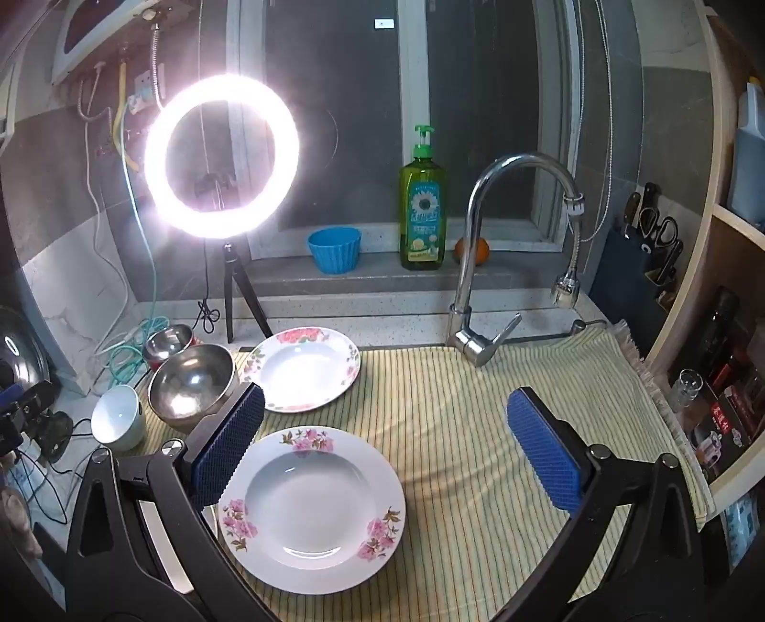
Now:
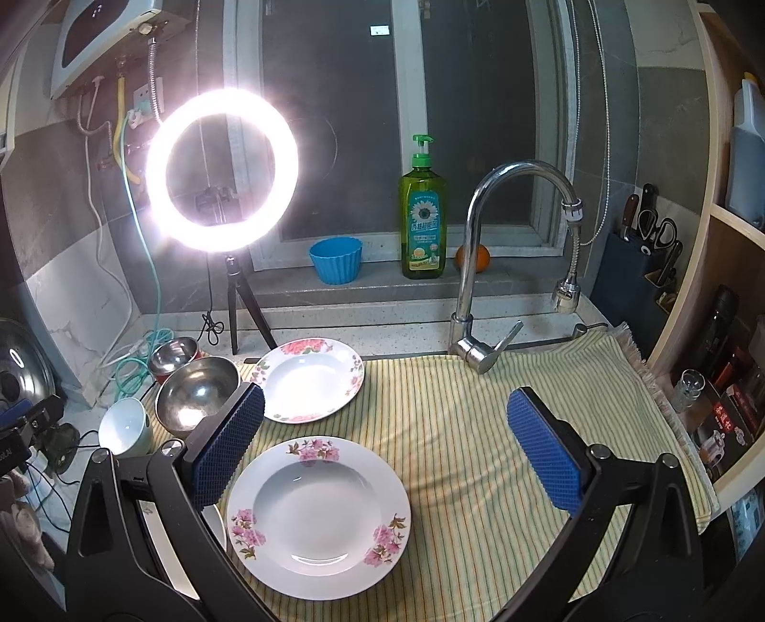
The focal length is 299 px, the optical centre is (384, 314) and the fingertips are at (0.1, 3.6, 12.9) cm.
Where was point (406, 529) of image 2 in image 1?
[401, 523]
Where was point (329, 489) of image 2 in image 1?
[323, 481]
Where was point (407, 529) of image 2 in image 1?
[401, 523]
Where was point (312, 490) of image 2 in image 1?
[305, 482]
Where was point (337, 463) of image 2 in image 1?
[332, 454]
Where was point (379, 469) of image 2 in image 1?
[374, 461]
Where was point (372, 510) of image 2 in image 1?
[366, 503]
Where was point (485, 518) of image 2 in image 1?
[480, 513]
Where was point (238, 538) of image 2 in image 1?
[229, 529]
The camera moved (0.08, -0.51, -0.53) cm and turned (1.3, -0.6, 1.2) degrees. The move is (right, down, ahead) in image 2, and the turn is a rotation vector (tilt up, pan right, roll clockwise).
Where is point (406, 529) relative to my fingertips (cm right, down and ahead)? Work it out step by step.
Match in image 1: (401, 523)
Lens distortion: too large to triangulate
Estimated depth: about 23.9 cm
Right of the camera: about 2.2 cm
Down from the camera: about 21.2 cm
Offset = (right, down, depth) - fingertips = (2.2, 21.2, 23.9) - (0.1, 3.6, 12.9) = (2.1, 17.6, 11.0) cm
Between the fingers? no
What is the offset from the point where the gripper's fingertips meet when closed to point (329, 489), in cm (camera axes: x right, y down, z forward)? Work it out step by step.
Match in image 1: (323, 481)
Lens distortion: too large to triangulate
Estimated depth: about 29.5 cm
Right of the camera: about -6.3 cm
Down from the camera: about 20.0 cm
Offset = (right, down, depth) - fingertips = (-6.3, 20.0, 29.5) - (0.1, 3.6, 12.9) = (-6.4, 16.4, 16.6) cm
Between the fingers? no
